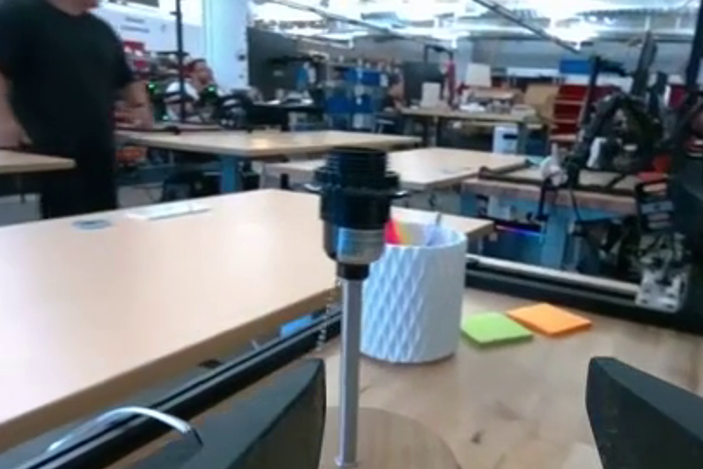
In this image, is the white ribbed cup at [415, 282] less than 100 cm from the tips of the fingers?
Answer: Yes
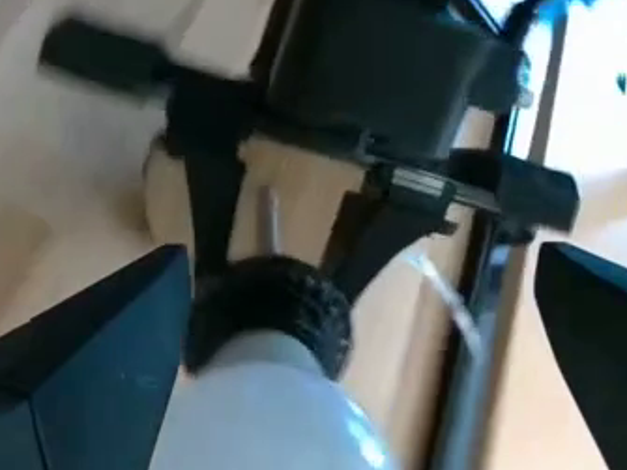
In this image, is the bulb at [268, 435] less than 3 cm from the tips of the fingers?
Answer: No
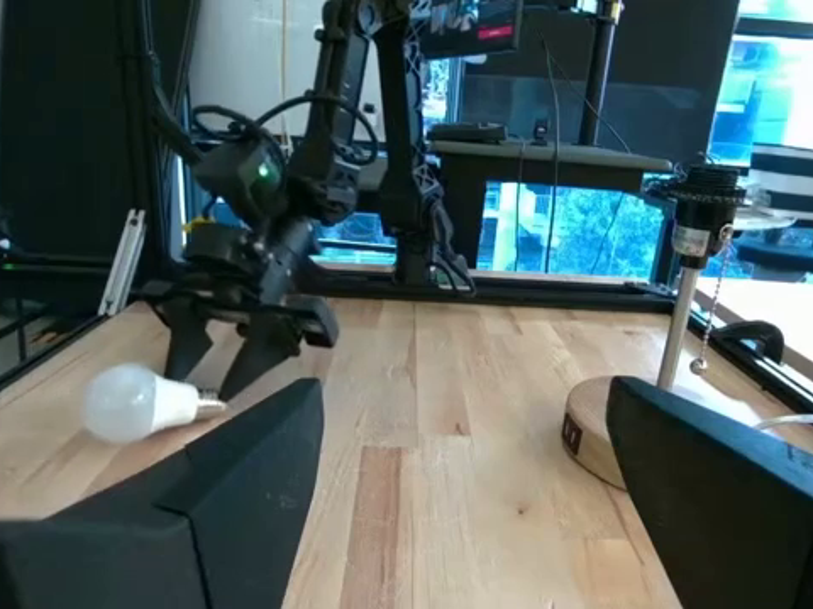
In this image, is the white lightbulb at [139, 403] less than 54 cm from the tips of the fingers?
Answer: Yes
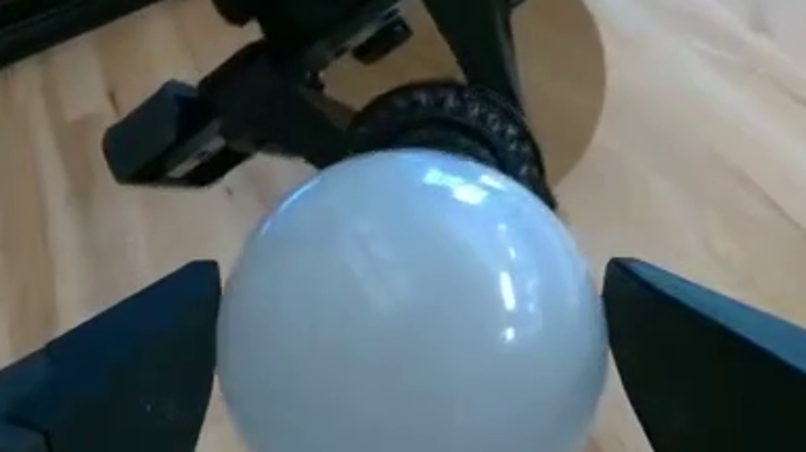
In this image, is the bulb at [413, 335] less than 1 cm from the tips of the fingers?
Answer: No
